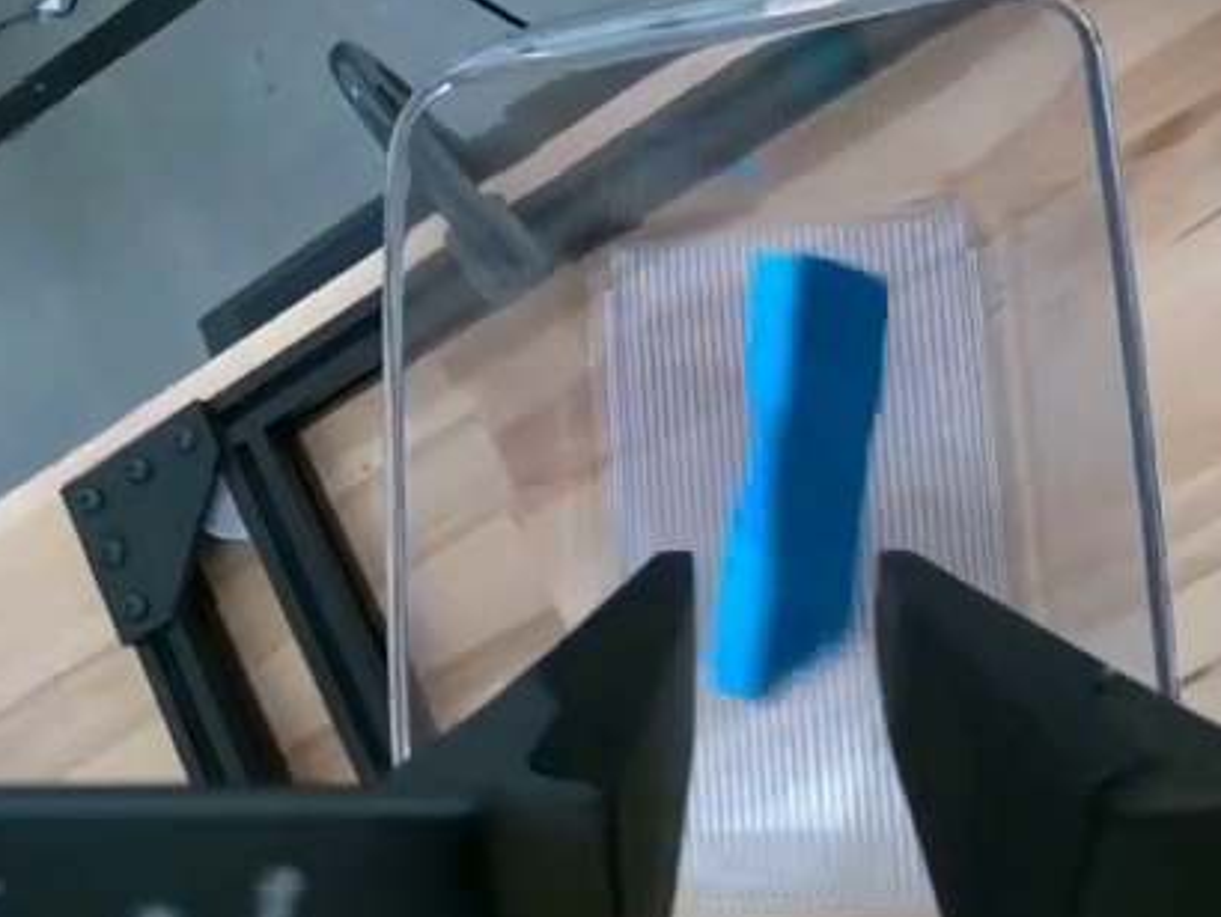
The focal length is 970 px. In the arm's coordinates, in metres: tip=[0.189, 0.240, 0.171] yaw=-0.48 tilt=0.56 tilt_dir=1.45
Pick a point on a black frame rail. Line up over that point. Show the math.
Black frame rail: pixel (224, 439)
Going straight down, the gripper lands at: (878, 603)
Gap right in the picture ~ -0.208 m
Gap up in the picture ~ 0.054 m
Picture right, in the arm's axes = (cos(yaw), sin(yaw)) = (cos(-0.48), sin(-0.48)) = (0.887, -0.462)
Picture up, in the arm's axes = (-sin(yaw), cos(yaw)) = (0.462, 0.887)
Move = gap right * picture right + gap up * picture up = -0.208 * (0.887, -0.462) + 0.054 * (0.462, 0.887) = (-0.160, 0.144) m
Target = tip + move = (0.189, 0.240) + (-0.160, 0.144) = (0.029, 0.384) m
Distance to move = sqrt((-0.160)**2 + 0.144**2) = 0.215 m
Already lined up (within 0.02 m)? 0.215 >= 0.02, so no
